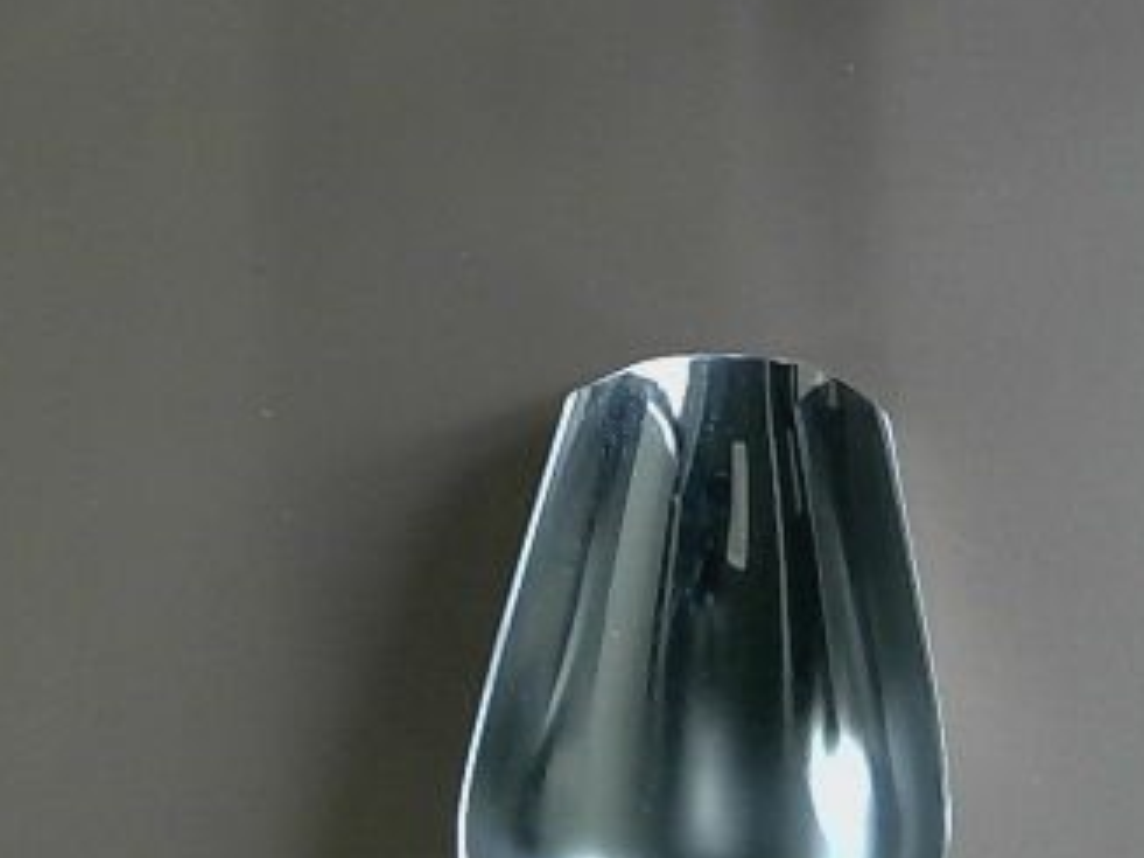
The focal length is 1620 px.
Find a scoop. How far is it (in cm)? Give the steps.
Position in the image: (708, 800)
Opposite edges: (467, 779), (946, 779)
Size in pixels = 946 - 467 = 479 px
True size: about 9.7 cm
Depth = focal length * true size / size in pixels = 1620 * 9.7 / 479 = 32.8 cm
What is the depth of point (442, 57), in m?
0.376
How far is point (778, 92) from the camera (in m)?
0.371
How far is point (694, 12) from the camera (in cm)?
37.3
